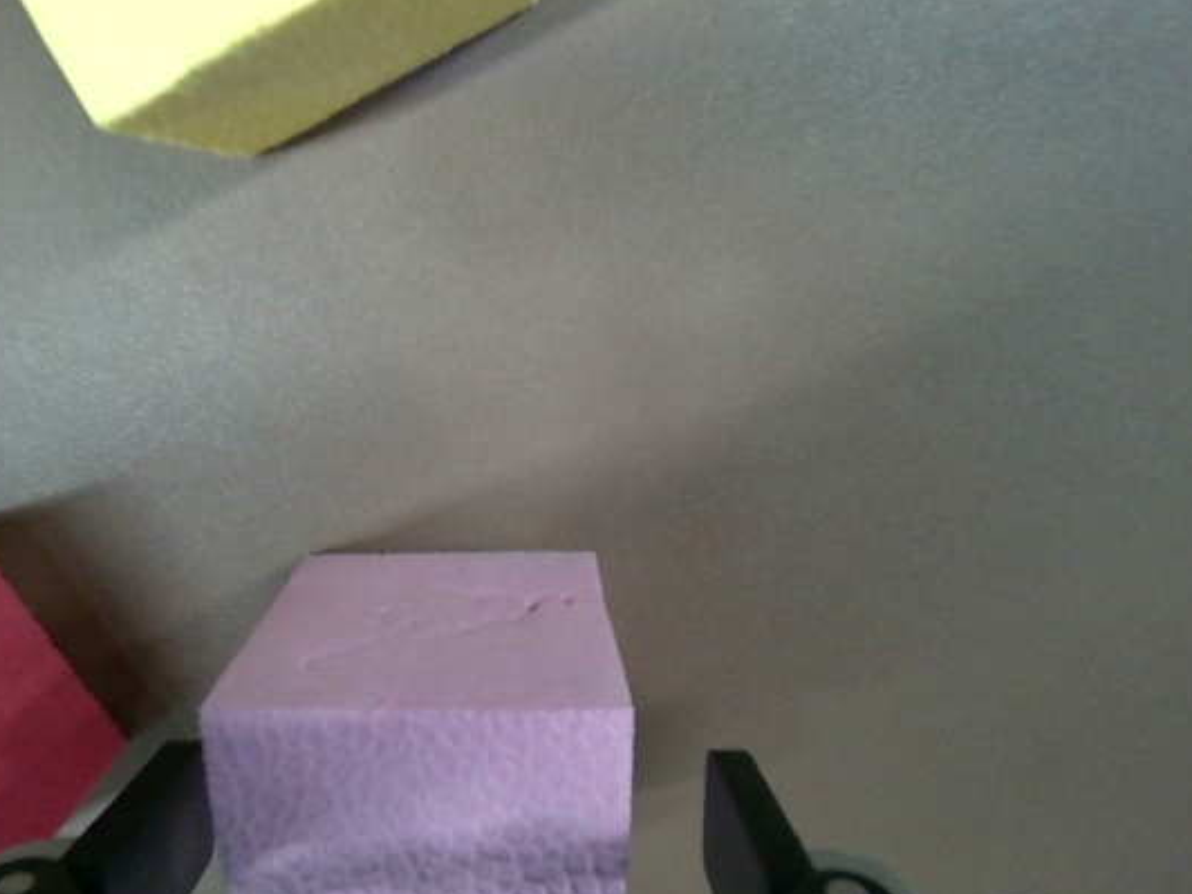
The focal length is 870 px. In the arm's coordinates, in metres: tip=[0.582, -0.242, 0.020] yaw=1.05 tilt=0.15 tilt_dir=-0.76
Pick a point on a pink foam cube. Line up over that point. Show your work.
Pink foam cube: at (429, 787)
Where the gripper would land: (459, 797)
Offset right in the picture ≈ 0.001 m
Offset up in the picture ≈ 0.027 m
Picture right, in the arm's axes = (cos(yaw), sin(yaw)) = (cos(1.05), sin(1.05)) = (0.498, 0.867)
Picture up, in the arm's axes = (-sin(yaw), cos(yaw)) = (-0.867, 0.498)
Move = offset right × picture right + offset up × picture up = 0.001 × (0.498, 0.867) + 0.027 × (-0.867, 0.498) = (-0.023, 0.014) m
New position = tip + move = (0.582, -0.242) + (-0.023, 0.014) = (0.559, -0.228) m
Distance to move = √((-0.023)² + 0.014²) = 0.027 m
Lined up before moving (within 0.02 m)? 0.027 ≥ 0.02, so no
